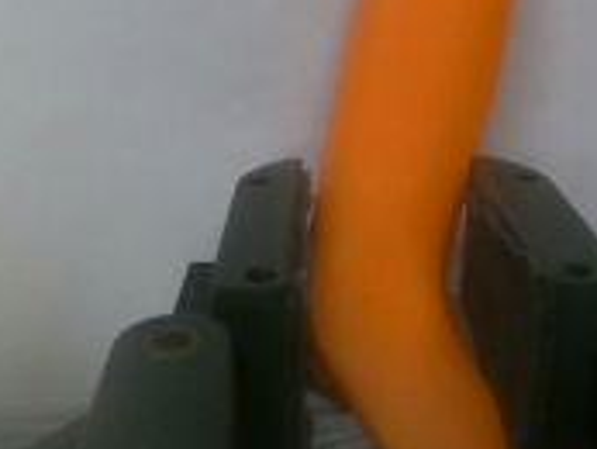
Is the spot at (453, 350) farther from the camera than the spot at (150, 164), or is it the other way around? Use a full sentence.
Of the pair the spot at (453, 350) and the spot at (150, 164), the one farther out is the spot at (150, 164).
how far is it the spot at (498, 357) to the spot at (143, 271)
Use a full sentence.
As the crow flies, the spot at (498, 357) to the spot at (143, 271) is 5.5 cm.
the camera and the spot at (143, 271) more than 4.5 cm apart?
yes
